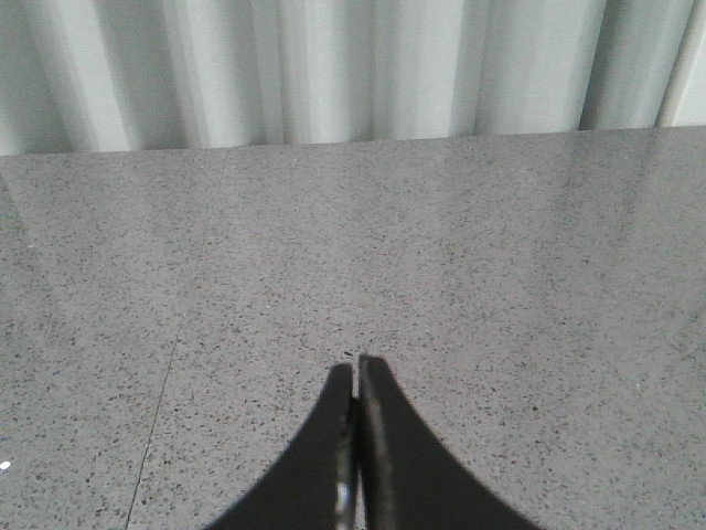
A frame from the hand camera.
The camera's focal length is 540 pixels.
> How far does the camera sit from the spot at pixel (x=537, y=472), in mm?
310 mm
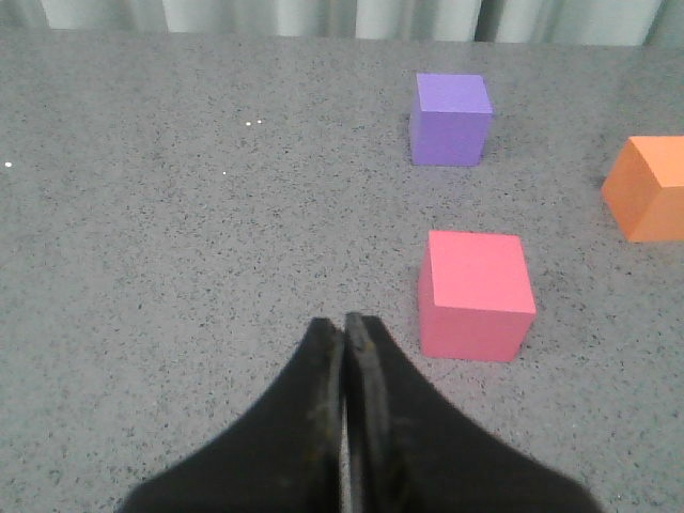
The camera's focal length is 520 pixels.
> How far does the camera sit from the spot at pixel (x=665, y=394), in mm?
339 mm
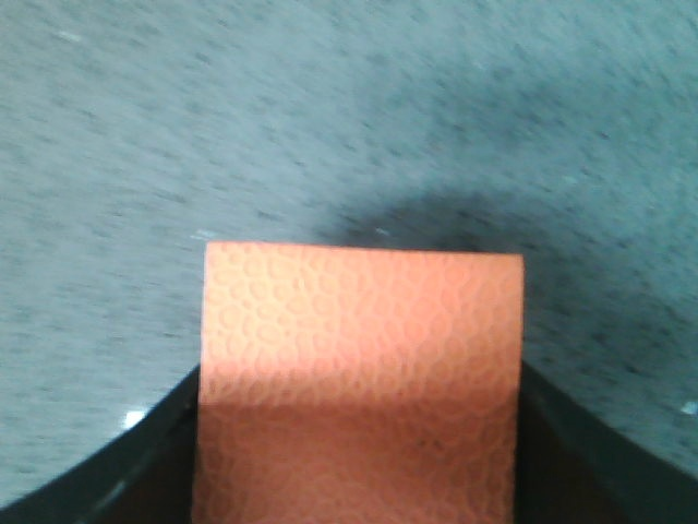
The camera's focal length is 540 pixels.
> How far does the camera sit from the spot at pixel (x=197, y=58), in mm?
207 mm
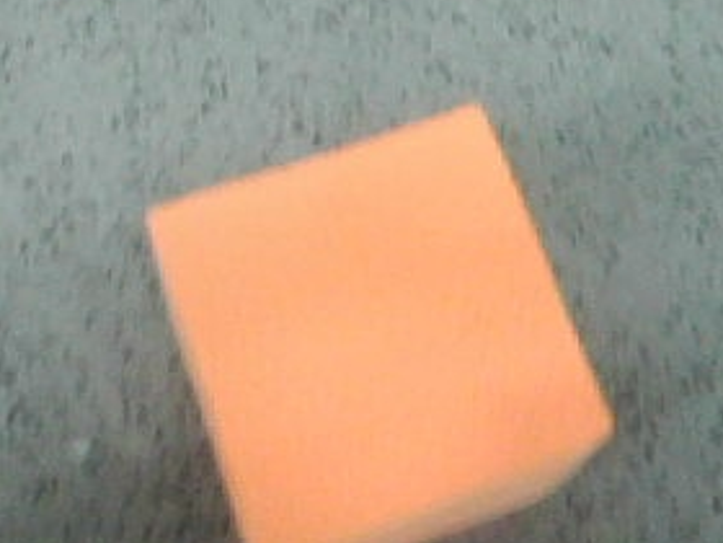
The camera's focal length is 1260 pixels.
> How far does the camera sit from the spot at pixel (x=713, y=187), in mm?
279 mm
